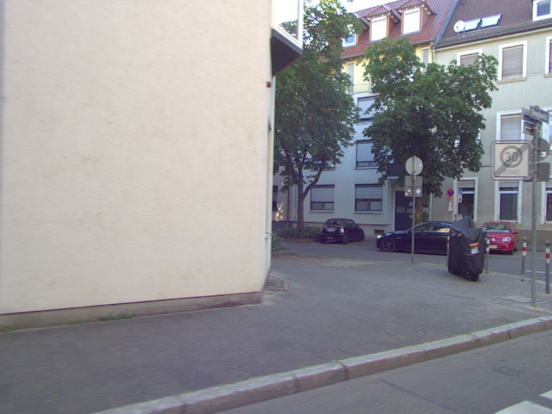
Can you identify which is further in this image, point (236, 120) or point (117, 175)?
point (236, 120)

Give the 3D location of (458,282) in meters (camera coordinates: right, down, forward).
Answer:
(4.05, 1.61, 9.39)

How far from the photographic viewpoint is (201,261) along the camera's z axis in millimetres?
6233

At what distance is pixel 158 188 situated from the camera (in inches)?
233

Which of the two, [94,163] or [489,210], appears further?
[489,210]

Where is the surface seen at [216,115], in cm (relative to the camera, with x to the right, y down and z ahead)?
(-86, -127, 636)

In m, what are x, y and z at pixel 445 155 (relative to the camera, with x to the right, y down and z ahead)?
(9.02, -2.61, 22.73)

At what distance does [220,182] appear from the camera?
252 inches

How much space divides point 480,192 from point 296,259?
1693 centimetres

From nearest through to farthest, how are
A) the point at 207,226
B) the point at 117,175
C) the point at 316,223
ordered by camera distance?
the point at 117,175 → the point at 207,226 → the point at 316,223

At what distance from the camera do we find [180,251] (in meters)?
6.09

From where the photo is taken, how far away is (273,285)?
7996 mm

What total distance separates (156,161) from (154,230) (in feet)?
2.95

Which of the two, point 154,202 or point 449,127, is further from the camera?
point 449,127

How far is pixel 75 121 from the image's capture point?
538cm

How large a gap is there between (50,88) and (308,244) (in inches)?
647

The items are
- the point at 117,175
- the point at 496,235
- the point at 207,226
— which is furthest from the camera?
the point at 496,235

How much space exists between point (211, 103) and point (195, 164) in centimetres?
88

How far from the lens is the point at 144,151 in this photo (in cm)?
583

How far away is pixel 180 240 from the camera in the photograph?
610cm

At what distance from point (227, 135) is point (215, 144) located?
0.25 meters

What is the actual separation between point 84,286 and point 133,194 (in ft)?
4.12

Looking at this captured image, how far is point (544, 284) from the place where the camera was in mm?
9428
